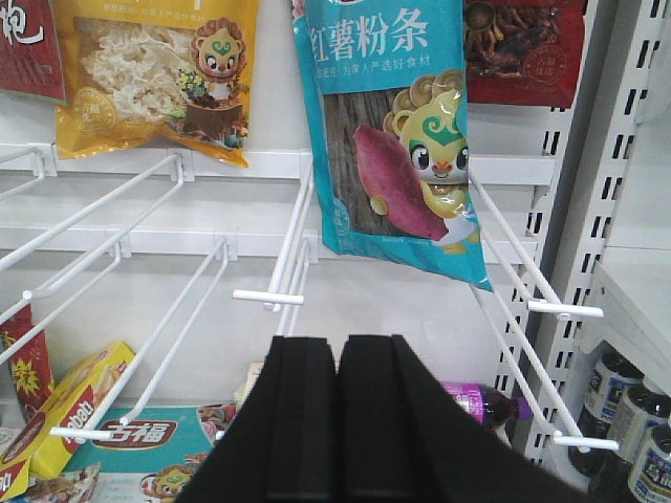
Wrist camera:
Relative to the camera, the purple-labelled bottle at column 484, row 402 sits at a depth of 68.1 cm.
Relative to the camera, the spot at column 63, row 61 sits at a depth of 47.3 cm.
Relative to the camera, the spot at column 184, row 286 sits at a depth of 66.2 cm.
